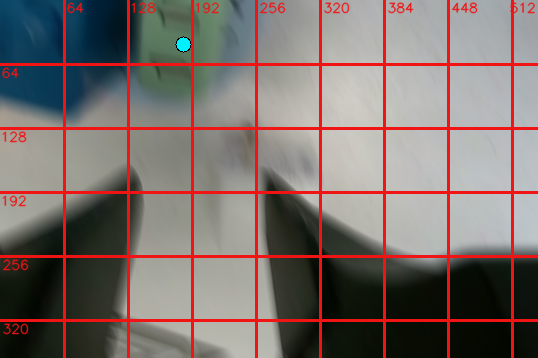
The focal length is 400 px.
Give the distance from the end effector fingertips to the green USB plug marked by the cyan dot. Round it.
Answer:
Around 5 centimetres to the green USB plug marked by the cyan dot.
